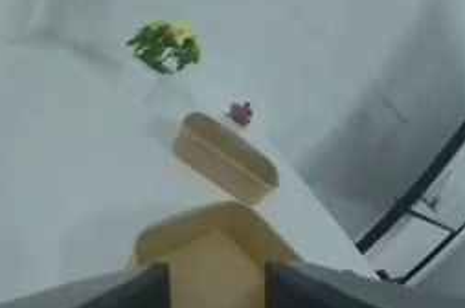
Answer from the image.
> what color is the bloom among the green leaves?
yellow
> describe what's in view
A white table with two open tan containers, a leafy flower arrangement and a small purplish flower-like item, with dark gripper jaws at the bottom edge.
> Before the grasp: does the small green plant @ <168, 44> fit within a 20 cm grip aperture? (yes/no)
yes
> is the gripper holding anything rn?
no, looks empty
